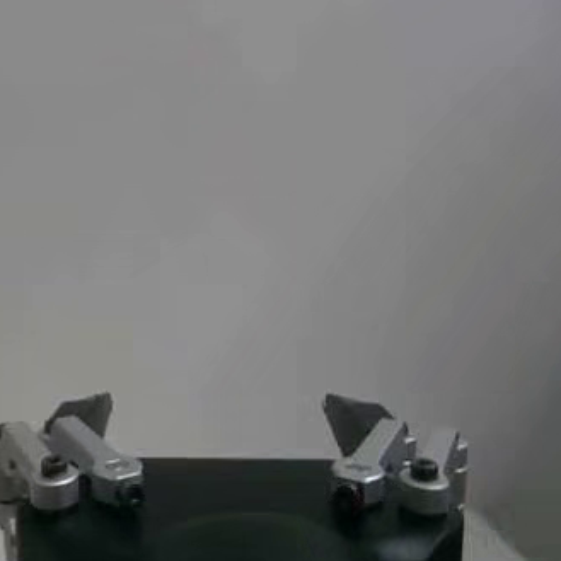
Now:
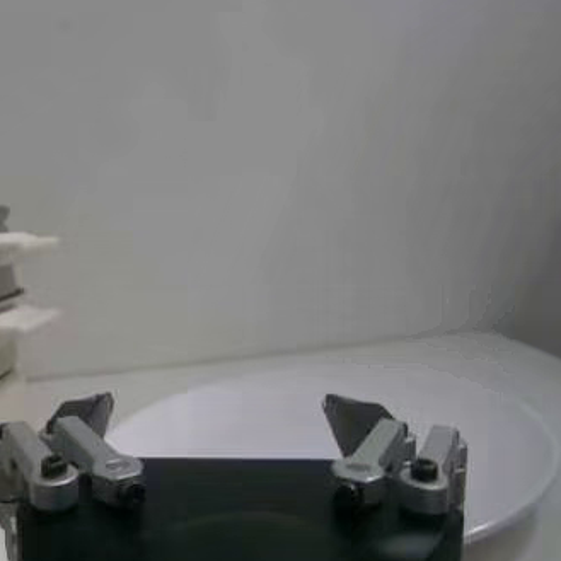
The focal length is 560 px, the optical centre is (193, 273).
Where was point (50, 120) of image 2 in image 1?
[9, 191]
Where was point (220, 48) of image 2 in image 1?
[203, 144]
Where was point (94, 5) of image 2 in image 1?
[77, 80]
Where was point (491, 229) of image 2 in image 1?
[480, 387]
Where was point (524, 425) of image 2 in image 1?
out of view
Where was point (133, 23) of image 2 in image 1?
[115, 104]
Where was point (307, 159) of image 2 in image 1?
[281, 277]
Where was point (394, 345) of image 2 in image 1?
hidden
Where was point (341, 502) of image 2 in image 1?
on the gripper
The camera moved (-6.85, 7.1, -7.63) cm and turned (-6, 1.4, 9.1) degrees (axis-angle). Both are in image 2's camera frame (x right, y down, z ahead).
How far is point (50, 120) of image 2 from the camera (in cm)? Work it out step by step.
In image 1: (9, 191)
Lens distortion: small
Without the rotation = (9, 191) rotated by (6, -1.4, -9.1) degrees = (-26, 162)
Shift in x = -26 − 50 = -76 px
Pixels from centre = -26 − 193 = -219 px
Depth = (focal length × move right − pixels from centre × move ahead) ÷ shift = (560 × (-6.85) − (-219) × (-7.63)) ÷ (-76) = (-3836 − 1670.97) ÷ (-76) = -5506.97 ÷ (-76) = 72.5 cm
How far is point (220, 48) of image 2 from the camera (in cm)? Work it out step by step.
In image 1: (203, 144)
Lens distortion: small
Without the rotation = (203, 144) rotated by (6, -1.4, -9.1) degrees = (164, 82)
Shift in x = 164 − 220 = -56 px
Pixels from centre = 164 − 193 = -29 px
Depth = (focal length × move right − pixels from centre × move ahead) ÷ shift = (560 × (-6.85) − (-29) × (-7.63)) ÷ (-56) = (-3836 − 221.27) ÷ (-56) = -4057.27 ÷ (-56) = 72.5 cm
